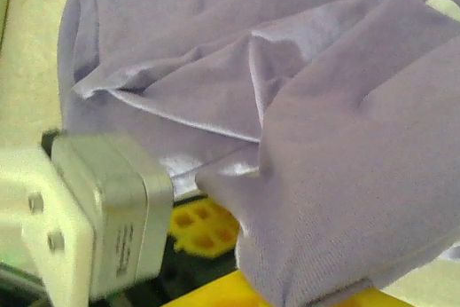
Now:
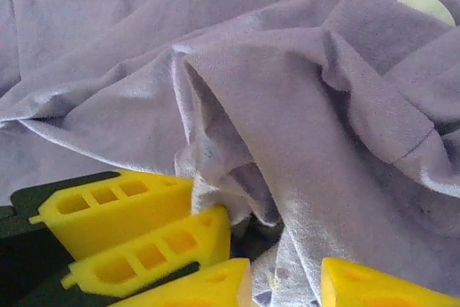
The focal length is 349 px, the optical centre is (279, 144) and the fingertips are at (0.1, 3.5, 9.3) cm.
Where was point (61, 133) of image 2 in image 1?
[144, 100]
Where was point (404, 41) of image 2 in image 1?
[428, 31]
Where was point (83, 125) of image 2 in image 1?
[164, 94]
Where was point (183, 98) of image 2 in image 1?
[256, 73]
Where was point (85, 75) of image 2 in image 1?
[167, 55]
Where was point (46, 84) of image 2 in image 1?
[134, 62]
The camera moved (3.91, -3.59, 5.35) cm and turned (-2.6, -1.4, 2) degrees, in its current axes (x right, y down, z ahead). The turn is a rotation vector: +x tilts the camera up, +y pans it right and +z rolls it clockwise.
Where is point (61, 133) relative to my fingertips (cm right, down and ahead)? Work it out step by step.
Match in image 1: (144, 100)
Lens distortion: small
With the camera's turn undone = (144, 100) rotated by (2.6, 1.4, -2) degrees = (151, 89)
Disparity in x = 151 − 61 = 90 px
Pixels from centre = 151 − 279 = -128 px
Depth = (focal length × move right − pixels from centre × move ahead) ÷ disparity = (349 × 3.91 − (-128) × 5.35) ÷ 90 = (1364.59 − (-684.8)) ÷ 90 = 2049.39 ÷ 90 = 22.8 cm
Right of the camera = (x − centre x) × depth ÷ focal length = (61 − 279) × 22.8 ÷ 349 = -14.2 cm
Down from the camera = (y − centre y) × depth ÷ focal length = (133 − 144) × 22.8 ÷ 349 = -0.7 cm
Offset = (right, down, depth) − fingertips = (-14.2, -0.7, 22.8) − (0.1, 3.5, 9.3) = (-14.3, -4.2, 13.5) cm
Is that point where the fingertips would close? no
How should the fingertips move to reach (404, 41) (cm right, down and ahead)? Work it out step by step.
Match in image 1: (428, 31)
Lens distortion: small
With the camera's turn undone = (428, 31) rotated by (2.6, 1.4, -2) degrees = (436, 6)
Disparity in y = 6 − 41 = -35 px
Pixels from centre = 6 − 144 = -138 px
Depth = (focal length × move down − pixels from centre × move ahead) ÷ disparity = (349 × (-3.59) − (-138) × 5.35) ÷ (-35) = (-1252.91 − (-738.3)) ÷ (-35) = -514.61 ÷ (-35) = 14.7 cm
Right of the camera = (x − centre x) × depth ÷ focal length = (404 − 279) × 14.7 ÷ 349 = 5.3 cm
Down from the camera = (y − centre y) × depth ÷ focal length = (41 − 144) × 14.7 ÷ 349 = -4.3 cm
Offset = (right, down, depth) − fingertips = (5.3, -4.3, 14.7) − (0.1, 3.5, 9.3) = (5.2, -7.8, 5.4) cm
Is that point where the fingertips would close? no
